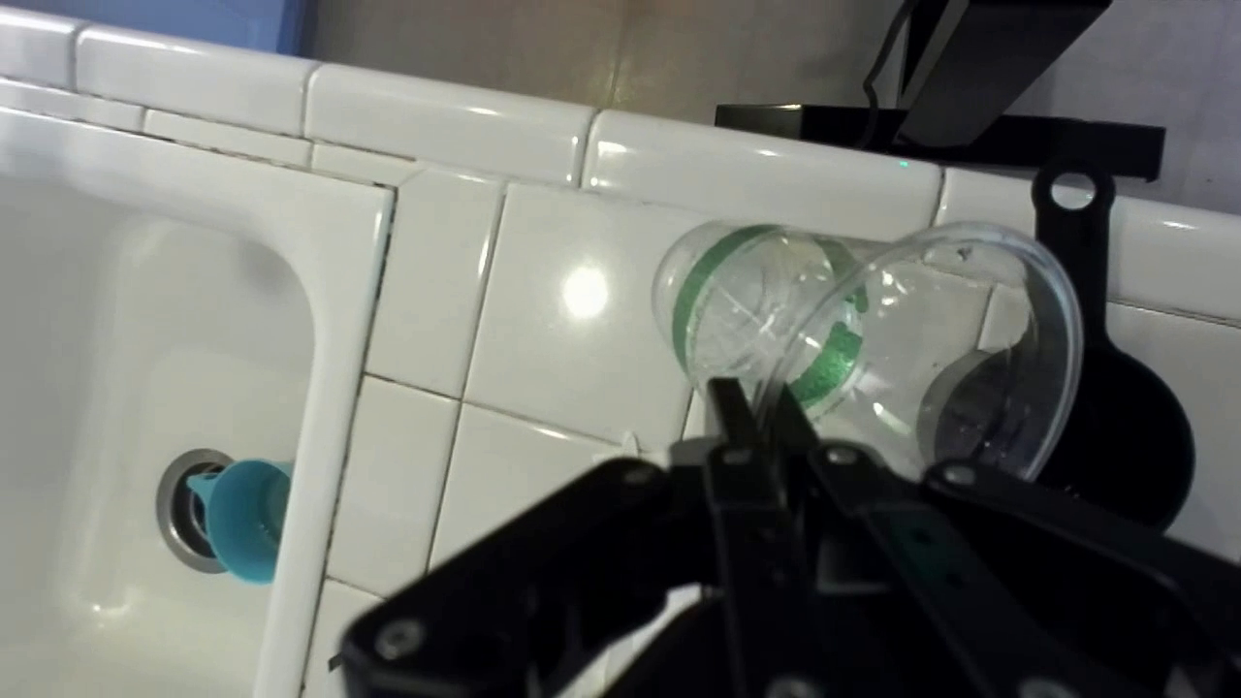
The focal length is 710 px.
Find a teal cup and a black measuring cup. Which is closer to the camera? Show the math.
Teal cup: pixel (243, 492), depth ≈ 55.6 cm
Black measuring cup: pixel (1122, 457), depth ≈ 25.3 cm
Depths: 25.3 < 55.6
Closer: black measuring cup
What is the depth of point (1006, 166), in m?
1.09
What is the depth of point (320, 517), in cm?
37.6
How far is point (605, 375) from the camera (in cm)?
34.0
